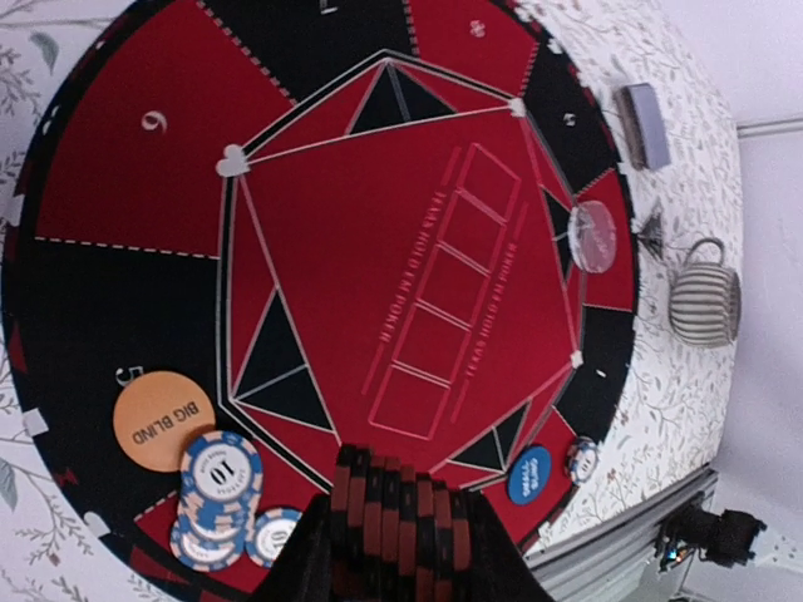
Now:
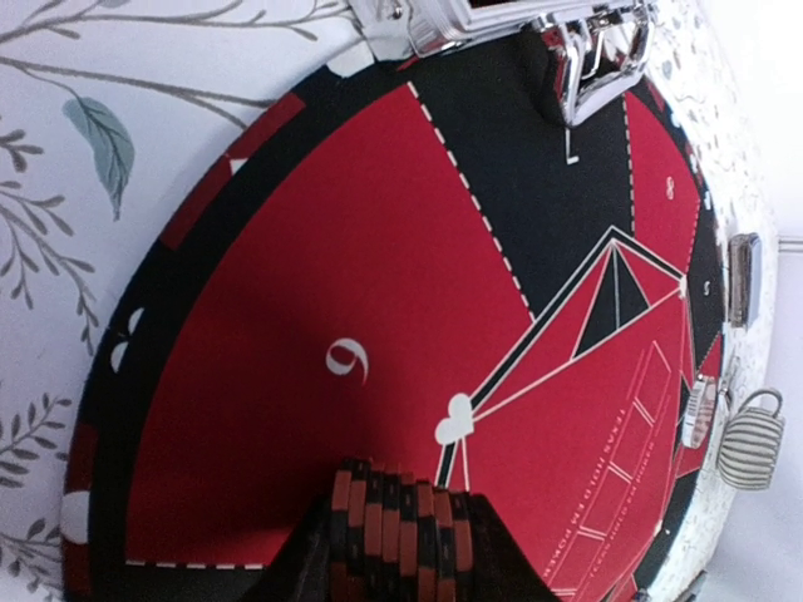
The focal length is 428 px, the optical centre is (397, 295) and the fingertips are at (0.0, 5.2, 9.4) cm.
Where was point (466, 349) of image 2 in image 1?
[234, 117]
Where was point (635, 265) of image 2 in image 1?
[427, 79]
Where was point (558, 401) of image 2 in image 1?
[337, 165]
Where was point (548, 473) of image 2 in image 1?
[345, 222]
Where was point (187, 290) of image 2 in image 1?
[76, 96]
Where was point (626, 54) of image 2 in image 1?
out of view
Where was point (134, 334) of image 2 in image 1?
[54, 116]
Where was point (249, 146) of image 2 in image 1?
[105, 36]
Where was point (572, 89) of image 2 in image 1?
out of view
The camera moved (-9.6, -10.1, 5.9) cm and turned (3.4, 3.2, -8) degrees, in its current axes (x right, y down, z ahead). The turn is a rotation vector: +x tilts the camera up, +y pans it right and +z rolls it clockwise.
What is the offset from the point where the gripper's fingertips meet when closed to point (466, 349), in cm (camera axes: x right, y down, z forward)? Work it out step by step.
Same point in image 1: (234, 117)
Lens distortion: too large to triangulate
Estimated depth ≈ 12.4 cm
Right of the camera = (x - centre x) · depth / focal length = (466 - 397) · 12.4 / 428 = 2.0 cm
Down from the camera = (y - centre y) · depth / focal length = (349 - 295) · 12.4 / 428 = 1.6 cm
Offset = (right, down, depth) - fingertips = (2.0, 1.6, 12.4) - (0.0, 5.2, 9.4) = (2.0, -3.6, 3.0) cm
Between the fingers? no
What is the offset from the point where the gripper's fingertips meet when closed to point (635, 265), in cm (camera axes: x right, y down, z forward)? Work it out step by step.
Same point in image 1: (427, 79)
Lens distortion: too large to triangulate
Estimated depth ≈ 18.7 cm
Right of the camera ≈ 11.6 cm
Down from the camera ≈ -1.5 cm
Offset = (right, down, depth) - fingertips = (11.6, -1.5, 18.7) - (0.0, 5.2, 9.4) = (11.6, -6.7, 9.3) cm
Between the fingers? no
